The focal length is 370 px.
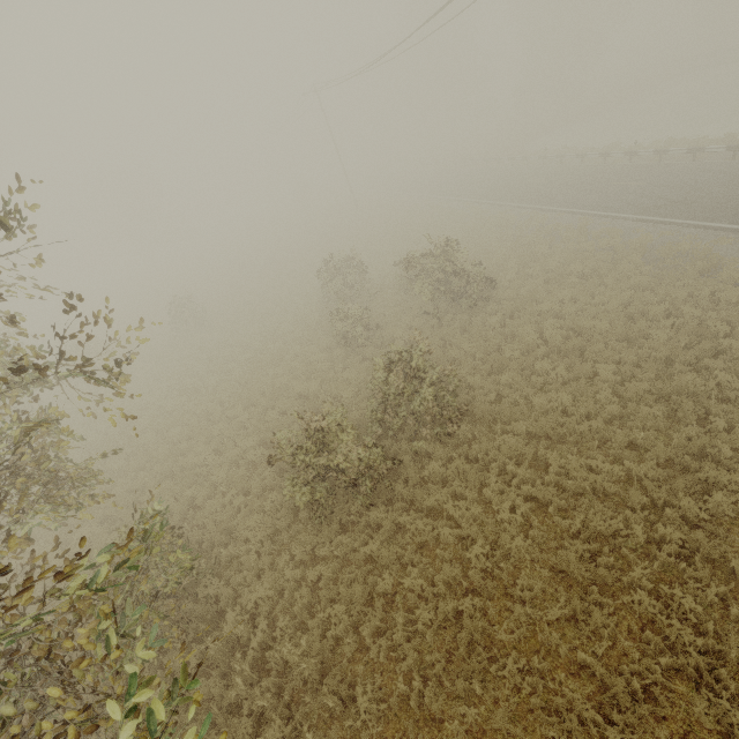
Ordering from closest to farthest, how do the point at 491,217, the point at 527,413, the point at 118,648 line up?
1. the point at 118,648
2. the point at 527,413
3. the point at 491,217

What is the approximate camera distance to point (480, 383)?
497 inches

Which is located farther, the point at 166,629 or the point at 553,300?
the point at 553,300

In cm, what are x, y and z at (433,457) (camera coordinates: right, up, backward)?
(183, -253, -1056)

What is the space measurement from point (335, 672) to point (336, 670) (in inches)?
5.4

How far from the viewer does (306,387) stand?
15.6m

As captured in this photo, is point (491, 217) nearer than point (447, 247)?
No

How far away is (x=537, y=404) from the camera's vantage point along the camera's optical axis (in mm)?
11039

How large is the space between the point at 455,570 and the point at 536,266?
46.6 ft

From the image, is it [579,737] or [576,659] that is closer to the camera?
[579,737]

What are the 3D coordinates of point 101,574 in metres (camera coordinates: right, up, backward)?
(-1.98, -1.51, -2.72)

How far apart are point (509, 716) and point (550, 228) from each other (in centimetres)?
2093

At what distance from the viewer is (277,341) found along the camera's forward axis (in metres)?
20.1

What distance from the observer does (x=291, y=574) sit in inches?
379

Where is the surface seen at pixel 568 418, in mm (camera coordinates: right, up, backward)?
(5336, -1315, -9898)

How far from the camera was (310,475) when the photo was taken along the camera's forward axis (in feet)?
30.2

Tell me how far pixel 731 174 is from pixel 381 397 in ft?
70.0

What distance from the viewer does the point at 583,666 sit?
643cm

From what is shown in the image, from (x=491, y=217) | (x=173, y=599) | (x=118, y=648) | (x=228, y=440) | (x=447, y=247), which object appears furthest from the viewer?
(x=491, y=217)
